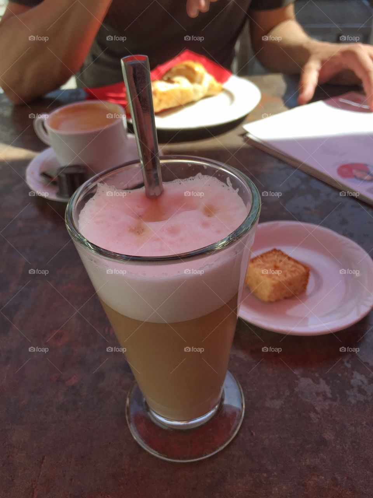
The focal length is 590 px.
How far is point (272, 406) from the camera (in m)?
0.34
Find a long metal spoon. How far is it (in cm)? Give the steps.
Location: (143, 120)
Opposite edges: (133, 55), (155, 197)
Apparent span = sqrt((155 - 133)^2 + (197 - 55)^2) = 144 px
Actual span ≈ 7.2 cm
Depth = focal length * actual span / apparent span = 590 * 7.2 / 144 = 29.5 cm
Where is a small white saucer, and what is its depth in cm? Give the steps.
Location: (53, 164)
Opposite edges: (26, 180), (136, 146)
Apparent span = sqrt((136 - 26)^2 + (180 - 146)^2) = 115 px
Actual span ≈ 10.0 cm
Depth = focal length * actual span / apparent span = 590 * 10.0 / 115 = 51.3 cm
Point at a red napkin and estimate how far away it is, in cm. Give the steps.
Location: (156, 74)
Opposite edges: (87, 96), (227, 69)
Apparent span = sqrt((227 - 87)^2 + (96 - 69)^2) = 143 px
Actual span ≈ 15.1 cm
Depth = focal length * actual span / apparent span = 590 * 15.1 / 143 = 62.3 cm
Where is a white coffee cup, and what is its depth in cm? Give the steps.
Location: (86, 134)
Opposite edges: (33, 124), (126, 140)
Apparent span = sqrt((126 - 33)^2 + (140 - 124)^2) = 94 px
Actual span ≈ 7.9 cm
Depth = focal length * actual span / apparent span = 590 * 7.9 / 94 = 49.6 cm
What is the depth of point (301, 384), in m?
0.35
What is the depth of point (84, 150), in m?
0.48
